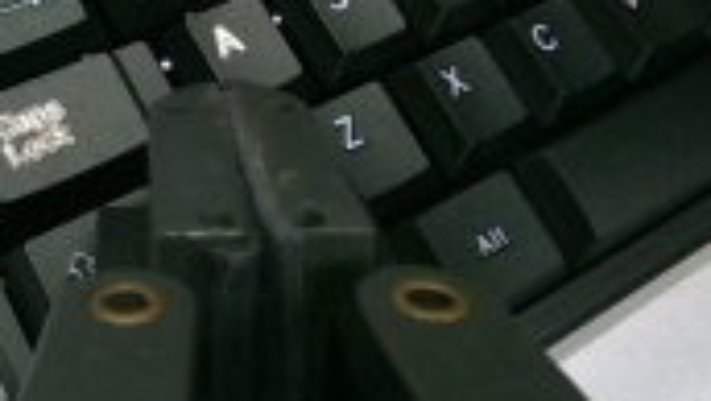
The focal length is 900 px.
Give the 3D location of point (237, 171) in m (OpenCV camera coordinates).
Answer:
(-0.011, -0.003, 0.083)

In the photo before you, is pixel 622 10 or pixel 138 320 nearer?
pixel 138 320

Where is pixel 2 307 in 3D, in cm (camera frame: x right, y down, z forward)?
(-4.2, 1.3, 10.3)

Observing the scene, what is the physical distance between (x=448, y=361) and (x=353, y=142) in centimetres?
6.3

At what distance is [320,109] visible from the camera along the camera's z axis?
12.5 centimetres

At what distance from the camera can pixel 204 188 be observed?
80mm

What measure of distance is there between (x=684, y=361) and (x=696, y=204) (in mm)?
26

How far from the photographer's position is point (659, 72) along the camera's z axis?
15.7cm

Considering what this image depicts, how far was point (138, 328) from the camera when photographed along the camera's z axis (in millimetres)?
65

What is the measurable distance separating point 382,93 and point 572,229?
3.3 centimetres

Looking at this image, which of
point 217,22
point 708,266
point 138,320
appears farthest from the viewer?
point 708,266

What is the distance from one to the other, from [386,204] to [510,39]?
0.114 feet

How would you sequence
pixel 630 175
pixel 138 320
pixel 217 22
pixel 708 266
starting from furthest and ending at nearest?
pixel 708 266, pixel 630 175, pixel 217 22, pixel 138 320

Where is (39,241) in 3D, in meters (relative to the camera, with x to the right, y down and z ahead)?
(-0.038, 0.005, 0.104)

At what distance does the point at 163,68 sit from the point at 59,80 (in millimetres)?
16

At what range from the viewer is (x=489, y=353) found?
66 millimetres

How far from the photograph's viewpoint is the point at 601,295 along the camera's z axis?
138mm

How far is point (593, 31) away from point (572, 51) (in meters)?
0.010

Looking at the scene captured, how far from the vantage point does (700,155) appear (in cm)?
15.0

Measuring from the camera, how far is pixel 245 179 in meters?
0.082

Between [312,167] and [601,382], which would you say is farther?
[601,382]

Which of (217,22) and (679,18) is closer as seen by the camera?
(217,22)

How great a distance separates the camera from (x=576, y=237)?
5.41 inches
